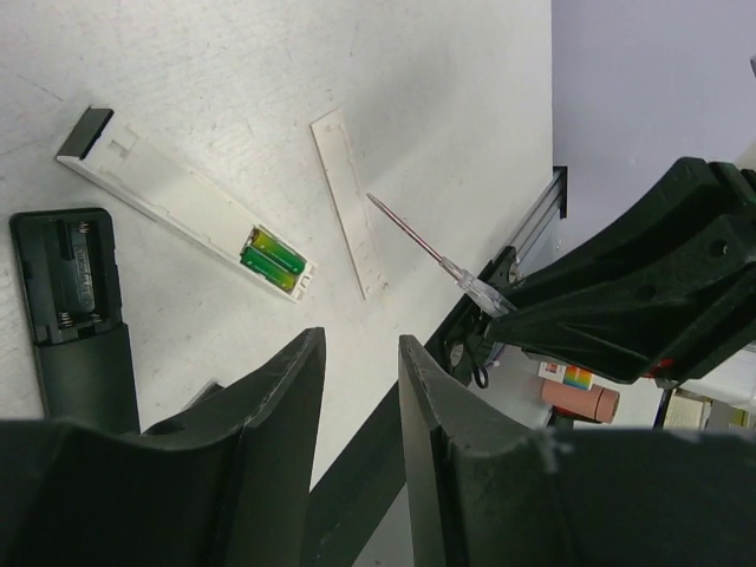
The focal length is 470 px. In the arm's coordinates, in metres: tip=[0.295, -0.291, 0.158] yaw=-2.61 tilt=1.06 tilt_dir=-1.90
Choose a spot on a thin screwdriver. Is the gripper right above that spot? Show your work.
Thin screwdriver: at (487, 298)
Spot straight below the gripper: (140, 274)
Error right in the picture ≈ 0.109 m
Error up in the picture ≈ -0.013 m
Picture right, in the arm's axes = (cos(yaw), sin(yaw)) = (cos(-2.61), sin(-2.61)) = (-0.862, -0.507)
Picture up, in the arm's axes = (-sin(yaw), cos(yaw)) = (0.507, -0.862)
Move = error right · picture right + error up · picture up = 0.109 · (-0.862, -0.507) + (-0.013) · (0.507, -0.862) = (-0.101, -0.044) m
New position = tip + move = (0.295, -0.291) + (-0.101, -0.044) = (0.194, -0.335) m
Length of the move = √((-0.101)² + (-0.044)²) = 0.110 m
Lined up (within 0.02 m)? 0.110 ≥ 0.02, so no
